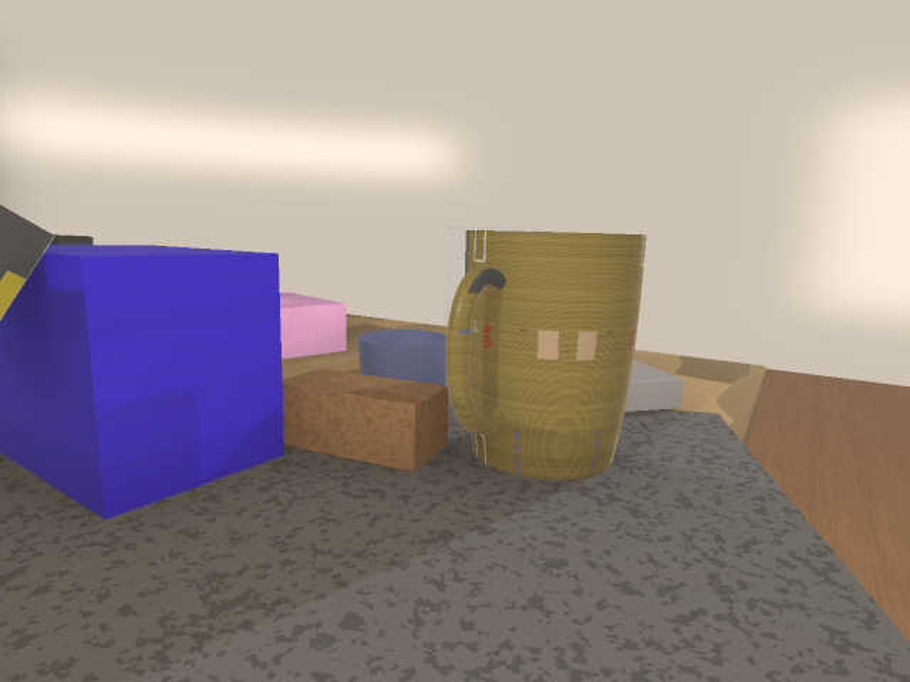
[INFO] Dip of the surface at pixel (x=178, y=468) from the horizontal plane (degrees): 90
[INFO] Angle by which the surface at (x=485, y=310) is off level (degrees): 89
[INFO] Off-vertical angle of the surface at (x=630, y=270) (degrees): 1
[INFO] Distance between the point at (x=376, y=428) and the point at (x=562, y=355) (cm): 10
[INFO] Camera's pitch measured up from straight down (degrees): 79
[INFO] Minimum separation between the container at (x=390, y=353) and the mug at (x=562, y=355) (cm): 8
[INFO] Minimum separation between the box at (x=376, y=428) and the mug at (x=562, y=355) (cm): 1
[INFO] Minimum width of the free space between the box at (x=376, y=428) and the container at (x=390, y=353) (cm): 7
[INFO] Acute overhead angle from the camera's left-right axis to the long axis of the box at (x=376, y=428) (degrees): 23
